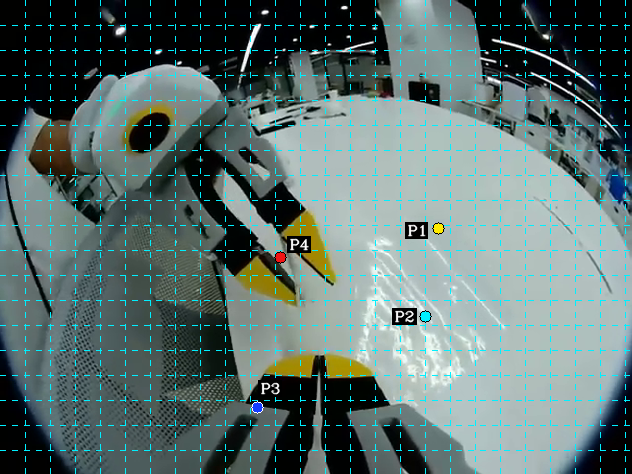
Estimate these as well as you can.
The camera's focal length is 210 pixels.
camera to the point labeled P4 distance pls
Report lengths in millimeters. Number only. 246
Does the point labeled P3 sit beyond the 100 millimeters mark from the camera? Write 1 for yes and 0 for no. 0
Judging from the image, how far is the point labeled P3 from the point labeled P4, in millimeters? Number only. 202
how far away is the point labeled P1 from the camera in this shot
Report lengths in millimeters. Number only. 231
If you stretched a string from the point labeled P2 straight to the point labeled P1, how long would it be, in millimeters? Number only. 124
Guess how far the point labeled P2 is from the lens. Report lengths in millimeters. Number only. 165
